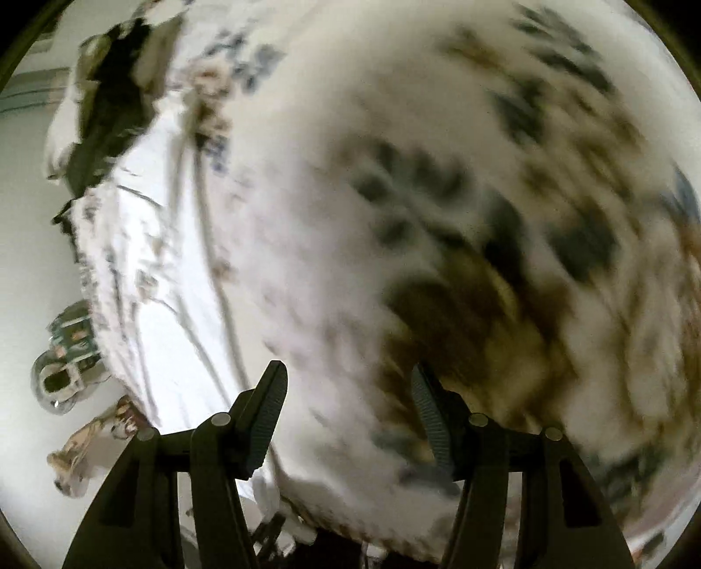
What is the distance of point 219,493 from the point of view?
4.5 cm

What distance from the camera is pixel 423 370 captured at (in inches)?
4.18

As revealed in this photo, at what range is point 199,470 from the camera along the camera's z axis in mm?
51

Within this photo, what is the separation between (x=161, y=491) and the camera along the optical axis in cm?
4.4

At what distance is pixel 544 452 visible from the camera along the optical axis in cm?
5.1

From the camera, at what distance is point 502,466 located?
0.162ft

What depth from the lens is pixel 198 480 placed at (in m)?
0.048

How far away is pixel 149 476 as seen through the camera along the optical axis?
46mm
